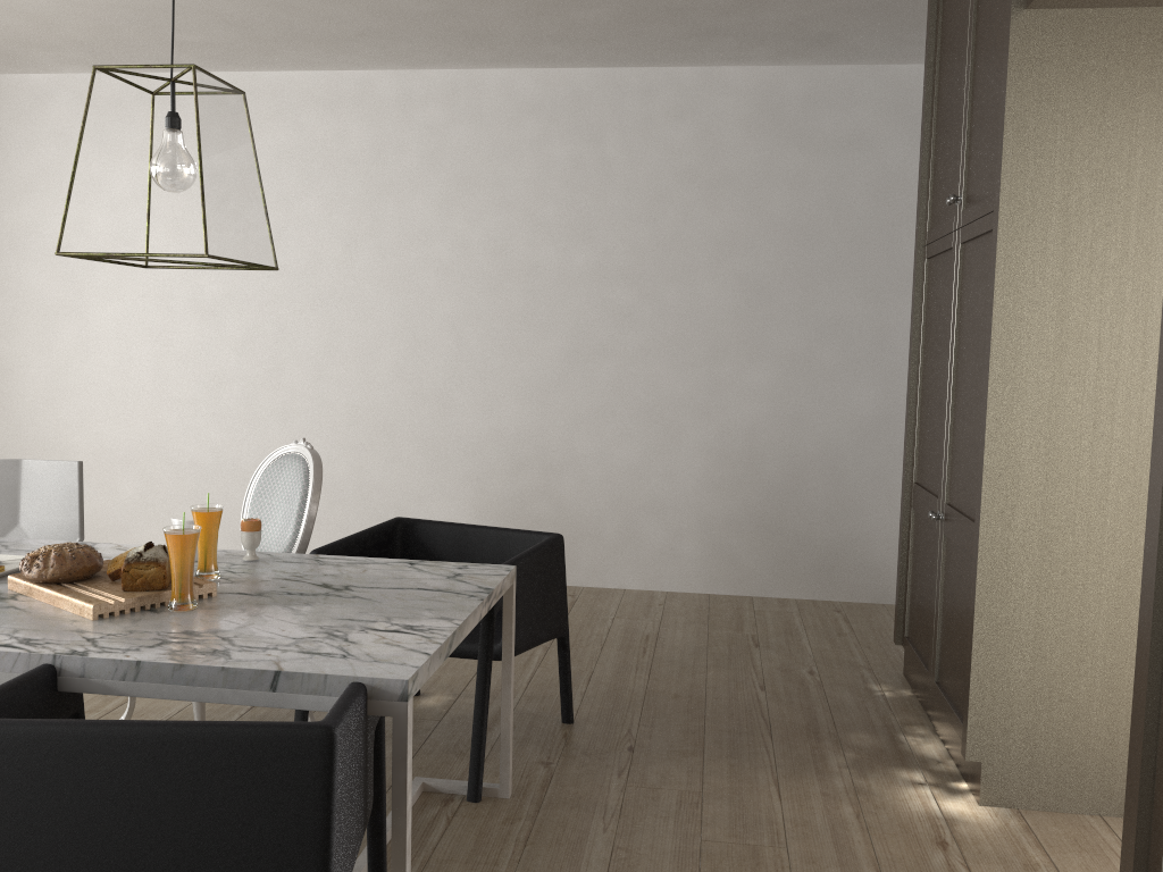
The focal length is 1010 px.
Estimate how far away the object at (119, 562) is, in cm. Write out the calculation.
Edges: (134, 547), (113, 580)
Actual size: about 8.1 cm
Apparent size = sqrt((134 - 113)^2 + (580 - 547)^2) = 39 px
Depth = focal length * actual size / apparent size = 1010 * 8.1 / 39 = 209.8 cm
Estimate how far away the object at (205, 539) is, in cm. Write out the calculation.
Edges: (207, 505), (207, 579)
Actual size: about 16.3 cm
Apparent size = 579 - 505 = 74 px
Depth = focal length * actual size / apparent size = 1010 * 16.3 / 74 = 222.5 cm
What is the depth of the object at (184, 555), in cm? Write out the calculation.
Edges: (184, 512), (184, 610)
Actual size: about 19.2 cm
Apparent size = 610 - 512 = 98 px
Depth = focal length * actual size / apparent size = 1010 * 19.2 / 98 = 197.9 cm
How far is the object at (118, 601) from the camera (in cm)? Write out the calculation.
Edges: (10, 591), (215, 582)
Actual size: about 42.9 cm
Apparent size = sqrt((215 - 10)^2 + (591 - 582)^2) = 205 px
Depth = focal length * actual size / apparent size = 1010 * 42.9 / 205 = 211.4 cm
